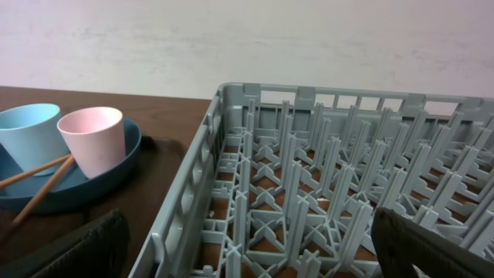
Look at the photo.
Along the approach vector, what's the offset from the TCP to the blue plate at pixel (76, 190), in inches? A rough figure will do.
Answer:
6
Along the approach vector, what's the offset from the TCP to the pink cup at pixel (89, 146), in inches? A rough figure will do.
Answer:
8
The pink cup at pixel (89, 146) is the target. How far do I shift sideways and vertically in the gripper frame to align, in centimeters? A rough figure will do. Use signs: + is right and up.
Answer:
-19, -6
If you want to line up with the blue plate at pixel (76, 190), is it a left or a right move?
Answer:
left
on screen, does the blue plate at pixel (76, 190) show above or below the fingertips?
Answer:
above
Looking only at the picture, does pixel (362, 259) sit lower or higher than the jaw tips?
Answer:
lower
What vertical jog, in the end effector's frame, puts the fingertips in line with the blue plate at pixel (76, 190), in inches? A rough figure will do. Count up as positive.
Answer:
-4
